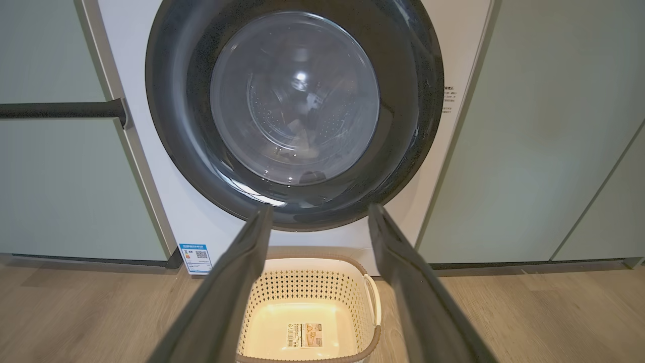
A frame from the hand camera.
Measured point to point, the surface at x=525, y=99 and the surface at x=68, y=152 are 87.0 cm apart.
Measured from the camera, the surface at x=68, y=152 is 46.6 cm away.
The direct distance between the surface at x=358, y=124 and the surface at x=360, y=54 works out to 11.4 cm.
The picture puts the surface at x=553, y=279 at a depth of 72.0 cm.
The surface at x=379, y=122 lies at a distance from the surface at x=50, y=94 of about 58.4 cm.
